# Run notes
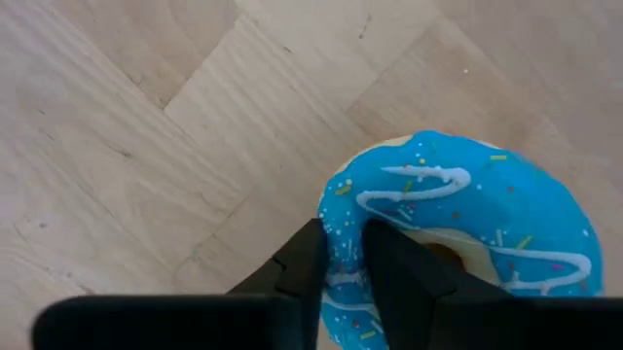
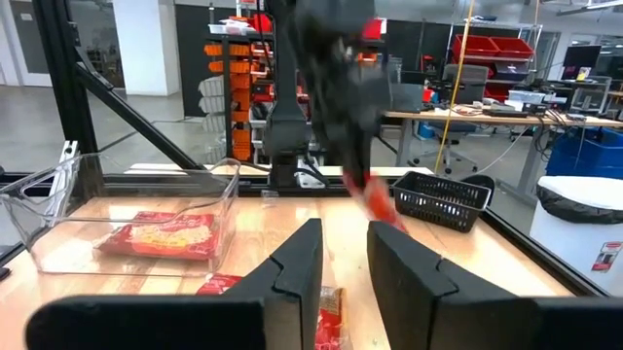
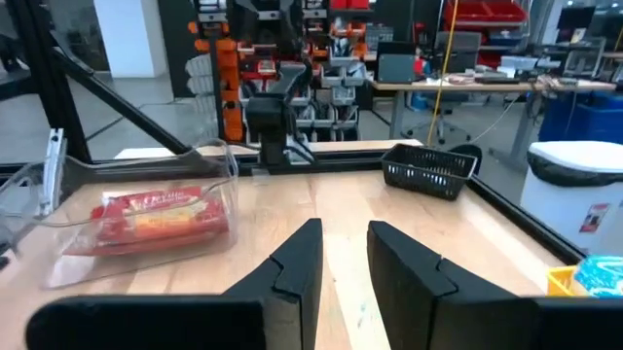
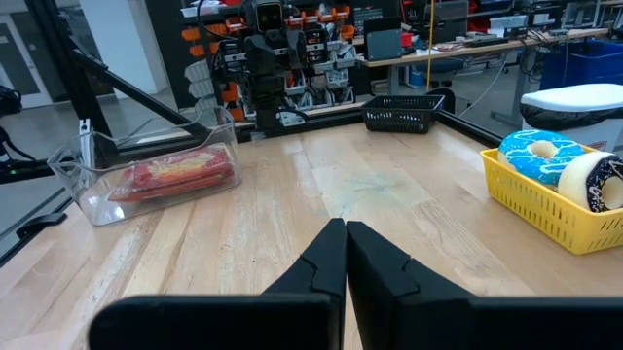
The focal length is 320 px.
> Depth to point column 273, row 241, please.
14.8 inches
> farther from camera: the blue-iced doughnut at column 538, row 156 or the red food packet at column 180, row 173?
the red food packet
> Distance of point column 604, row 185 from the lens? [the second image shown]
56.4 inches
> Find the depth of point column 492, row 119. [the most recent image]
116.5 inches
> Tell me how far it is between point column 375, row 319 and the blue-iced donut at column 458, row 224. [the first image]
1.4 inches
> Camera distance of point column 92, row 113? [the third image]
142.3 inches
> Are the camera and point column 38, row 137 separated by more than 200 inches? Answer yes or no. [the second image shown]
no
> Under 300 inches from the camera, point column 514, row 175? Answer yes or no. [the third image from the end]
yes
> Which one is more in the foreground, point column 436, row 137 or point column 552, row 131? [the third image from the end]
point column 552, row 131
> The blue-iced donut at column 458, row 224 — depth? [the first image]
3.3 inches
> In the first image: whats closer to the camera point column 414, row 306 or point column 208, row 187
point column 414, row 306
